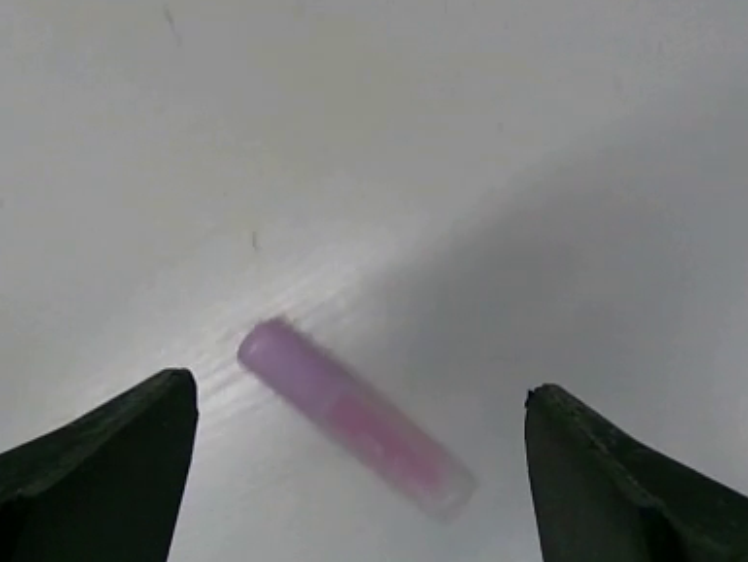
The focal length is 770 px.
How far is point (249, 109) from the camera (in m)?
0.337
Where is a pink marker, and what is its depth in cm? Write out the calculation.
Pixel: (354, 413)
Opposite edges: (251, 332), (465, 503)
Apparent span = √((465 − 251)² + (503 − 332)²) = 274 px
Physical span ≈ 12.0 cm
Distance from the camera = focal length × physical span ÷ apparent span = 770 × 12.0 ÷ 274 = 33.7 cm
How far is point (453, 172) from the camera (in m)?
0.337
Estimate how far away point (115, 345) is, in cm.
33.8
